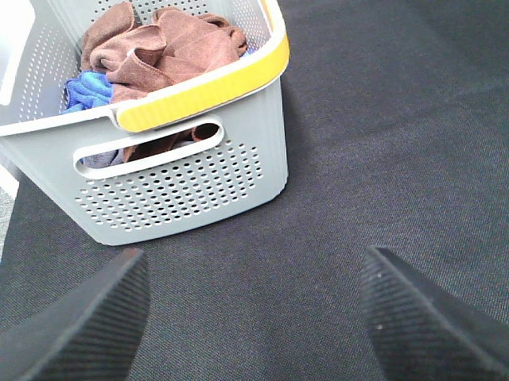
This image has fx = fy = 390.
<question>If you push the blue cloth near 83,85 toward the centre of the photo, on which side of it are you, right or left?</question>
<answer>left</answer>
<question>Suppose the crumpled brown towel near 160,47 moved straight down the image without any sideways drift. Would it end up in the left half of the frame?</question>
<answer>yes</answer>
